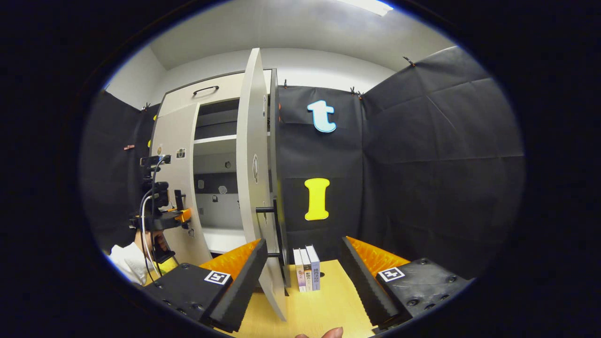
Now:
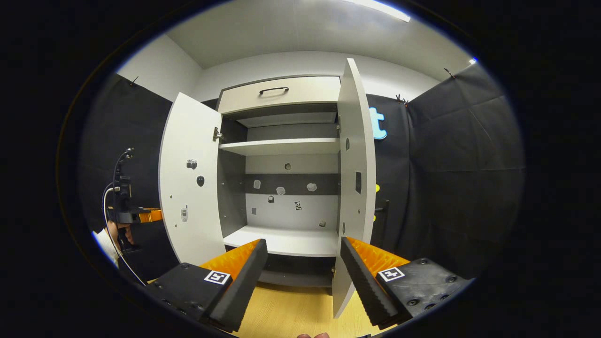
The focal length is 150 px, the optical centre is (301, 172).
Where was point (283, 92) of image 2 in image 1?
[213, 91]
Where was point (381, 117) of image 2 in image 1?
[331, 110]
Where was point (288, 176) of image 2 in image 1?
[228, 175]
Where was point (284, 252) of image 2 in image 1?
[223, 252]
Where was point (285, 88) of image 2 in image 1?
[216, 87]
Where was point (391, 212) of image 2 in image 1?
[346, 208]
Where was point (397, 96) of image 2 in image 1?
[351, 89]
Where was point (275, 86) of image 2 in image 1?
[208, 85]
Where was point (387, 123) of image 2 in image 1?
[338, 116]
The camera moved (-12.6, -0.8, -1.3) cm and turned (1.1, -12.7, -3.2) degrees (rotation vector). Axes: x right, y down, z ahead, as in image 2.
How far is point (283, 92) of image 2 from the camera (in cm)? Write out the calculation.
Same point in image 1: (213, 91)
Lens distortion: too large to triangulate
Depth ≈ 44.3 cm
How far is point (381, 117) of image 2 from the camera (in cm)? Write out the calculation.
Same point in image 1: (331, 110)
Lens distortion: too large to triangulate
Depth ≈ 83.1 cm
